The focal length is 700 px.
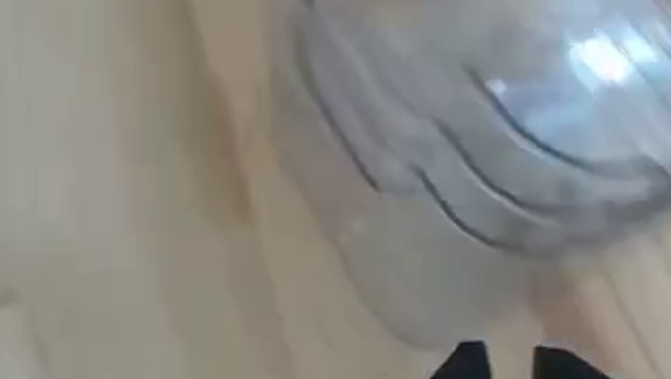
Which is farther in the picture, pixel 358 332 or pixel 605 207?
pixel 605 207

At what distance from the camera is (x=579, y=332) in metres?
0.310

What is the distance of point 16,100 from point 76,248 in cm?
7.7

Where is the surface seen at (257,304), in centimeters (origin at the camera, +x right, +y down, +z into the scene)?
(-3.1, 4.7, 29.0)

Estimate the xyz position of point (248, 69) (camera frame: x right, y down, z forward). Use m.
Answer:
(-0.041, -0.058, 0.359)

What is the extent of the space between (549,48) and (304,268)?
219 mm

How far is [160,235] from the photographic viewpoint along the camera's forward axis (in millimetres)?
300

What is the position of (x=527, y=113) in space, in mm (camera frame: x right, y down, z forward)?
(108, -43, 383)

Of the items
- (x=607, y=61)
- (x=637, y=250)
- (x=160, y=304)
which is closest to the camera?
(x=160, y=304)

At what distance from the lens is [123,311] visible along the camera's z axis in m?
0.279

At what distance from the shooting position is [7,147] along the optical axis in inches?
12.22

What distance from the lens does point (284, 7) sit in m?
0.389

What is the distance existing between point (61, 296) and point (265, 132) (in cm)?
11.5

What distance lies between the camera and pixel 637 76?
1.381 feet

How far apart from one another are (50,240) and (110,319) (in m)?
0.041

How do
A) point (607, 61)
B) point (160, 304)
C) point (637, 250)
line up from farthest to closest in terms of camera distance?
point (607, 61) > point (637, 250) > point (160, 304)

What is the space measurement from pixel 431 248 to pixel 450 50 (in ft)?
0.434

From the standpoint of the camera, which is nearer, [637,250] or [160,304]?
[160,304]

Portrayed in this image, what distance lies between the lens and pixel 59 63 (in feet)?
1.113

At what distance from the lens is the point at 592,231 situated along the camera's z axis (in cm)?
34.6

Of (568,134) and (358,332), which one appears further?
(568,134)

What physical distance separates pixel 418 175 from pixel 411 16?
111mm

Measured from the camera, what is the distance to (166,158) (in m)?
0.321
